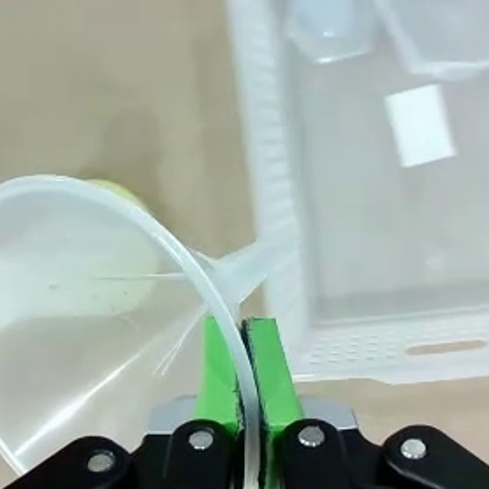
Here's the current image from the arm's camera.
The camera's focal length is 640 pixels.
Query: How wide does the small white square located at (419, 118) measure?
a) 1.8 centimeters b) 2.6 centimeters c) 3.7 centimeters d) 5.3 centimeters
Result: c
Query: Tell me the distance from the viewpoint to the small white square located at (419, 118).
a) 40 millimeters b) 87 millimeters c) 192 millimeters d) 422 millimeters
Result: d
